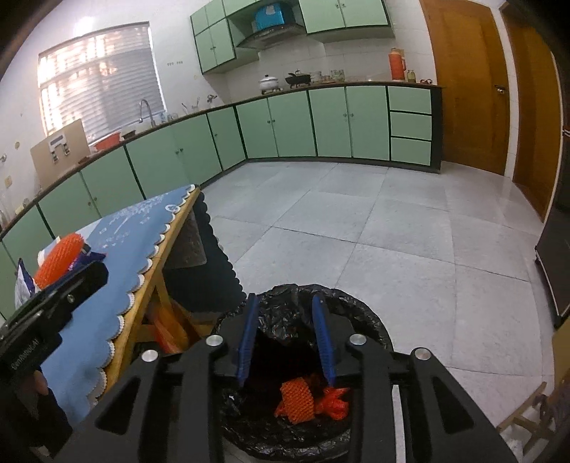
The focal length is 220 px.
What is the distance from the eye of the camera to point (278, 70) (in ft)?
6.885

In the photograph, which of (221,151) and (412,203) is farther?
(221,151)

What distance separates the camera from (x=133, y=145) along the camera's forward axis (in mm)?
1349

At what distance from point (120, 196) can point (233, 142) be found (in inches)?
56.15

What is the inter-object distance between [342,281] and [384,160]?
4.718 ft

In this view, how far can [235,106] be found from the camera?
215.3 centimetres

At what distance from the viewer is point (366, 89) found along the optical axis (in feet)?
4.640

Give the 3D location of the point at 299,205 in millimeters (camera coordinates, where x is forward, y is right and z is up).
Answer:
(1403, 92, 237)

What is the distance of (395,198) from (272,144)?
1.531 meters

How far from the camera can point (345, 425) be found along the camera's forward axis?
26.8cm

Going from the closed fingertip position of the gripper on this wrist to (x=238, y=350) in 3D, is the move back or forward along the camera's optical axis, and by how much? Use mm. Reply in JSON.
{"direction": "back", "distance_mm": 56}

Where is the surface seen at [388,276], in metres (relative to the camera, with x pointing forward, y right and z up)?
(0.805, 0.416, -0.138)

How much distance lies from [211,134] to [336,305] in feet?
7.310

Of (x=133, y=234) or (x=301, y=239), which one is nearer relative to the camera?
(x=133, y=234)

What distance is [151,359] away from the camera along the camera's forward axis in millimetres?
60

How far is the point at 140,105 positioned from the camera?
5.386 ft

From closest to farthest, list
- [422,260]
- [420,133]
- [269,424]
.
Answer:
1. [269,424]
2. [422,260]
3. [420,133]

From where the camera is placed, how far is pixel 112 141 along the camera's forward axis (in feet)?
3.978

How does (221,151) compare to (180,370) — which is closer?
(180,370)

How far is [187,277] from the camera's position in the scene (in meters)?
0.670

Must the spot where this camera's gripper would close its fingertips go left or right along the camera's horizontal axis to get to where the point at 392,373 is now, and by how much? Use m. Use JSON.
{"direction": "right", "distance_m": 0.035}

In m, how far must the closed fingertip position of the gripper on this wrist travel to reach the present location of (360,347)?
0.066

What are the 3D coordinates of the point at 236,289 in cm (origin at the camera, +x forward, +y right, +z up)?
(74.1, -17.1, -16.5)

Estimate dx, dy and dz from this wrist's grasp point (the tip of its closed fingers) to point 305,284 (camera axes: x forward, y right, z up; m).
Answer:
(0.735, 0.079, -0.132)

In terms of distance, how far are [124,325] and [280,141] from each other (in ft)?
7.650

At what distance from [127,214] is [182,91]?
99.90 inches

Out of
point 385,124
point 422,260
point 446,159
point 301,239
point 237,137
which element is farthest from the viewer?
point 237,137
